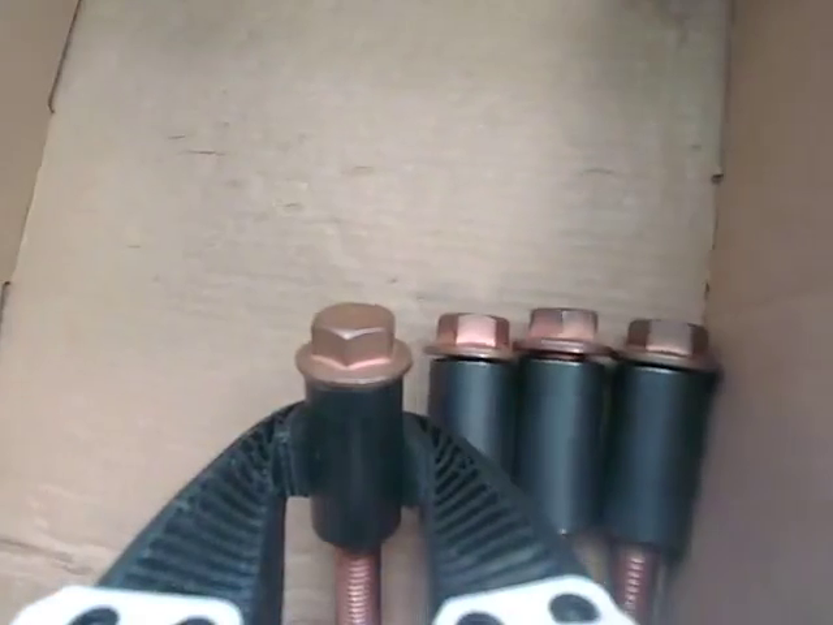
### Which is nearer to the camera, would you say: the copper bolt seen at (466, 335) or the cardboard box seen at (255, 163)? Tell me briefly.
Should be the copper bolt.

